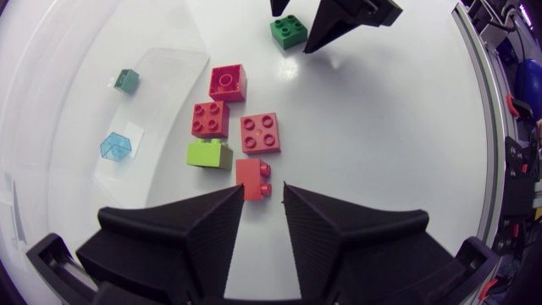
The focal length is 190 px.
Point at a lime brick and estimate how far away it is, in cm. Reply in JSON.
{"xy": [210, 154], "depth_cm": 15.3}
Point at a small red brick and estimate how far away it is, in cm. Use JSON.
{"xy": [253, 180], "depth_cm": 14.2}
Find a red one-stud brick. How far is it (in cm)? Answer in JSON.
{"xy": [226, 82], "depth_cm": 18.6}
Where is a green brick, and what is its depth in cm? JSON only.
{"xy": [289, 31], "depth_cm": 18.2}
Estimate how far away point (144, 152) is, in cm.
20.2
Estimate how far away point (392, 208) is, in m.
0.143
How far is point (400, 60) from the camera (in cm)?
17.4
